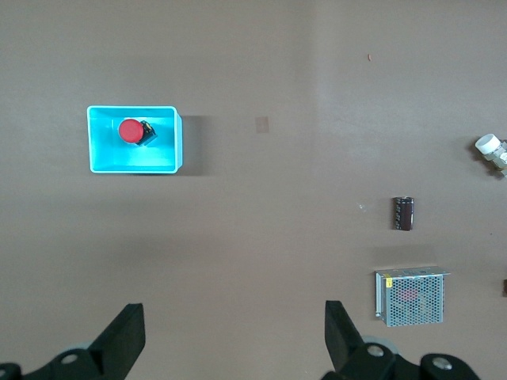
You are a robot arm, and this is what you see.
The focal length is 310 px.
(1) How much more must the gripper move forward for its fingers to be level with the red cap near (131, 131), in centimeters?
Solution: 34.5
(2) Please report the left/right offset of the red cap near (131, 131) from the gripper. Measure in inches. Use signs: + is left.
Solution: 7.6
